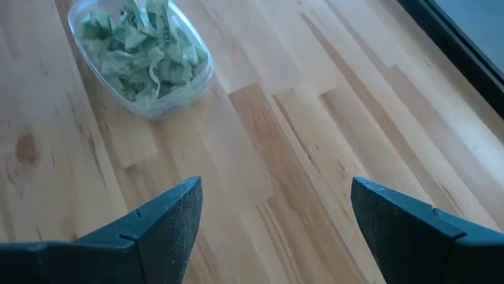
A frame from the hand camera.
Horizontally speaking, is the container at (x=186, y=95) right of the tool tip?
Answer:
no
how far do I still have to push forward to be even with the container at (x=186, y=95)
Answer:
That'd be 13.9 centimeters.
